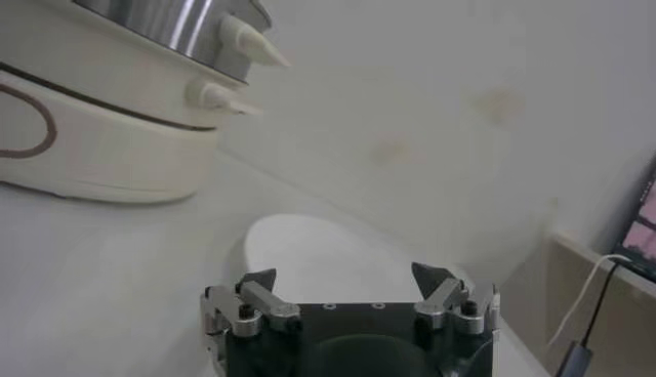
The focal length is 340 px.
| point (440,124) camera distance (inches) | 26.2 |
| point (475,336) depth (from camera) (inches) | 5.7 |
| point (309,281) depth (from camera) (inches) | 13.3 |
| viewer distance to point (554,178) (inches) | 27.0 |
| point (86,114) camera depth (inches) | 10.0 |
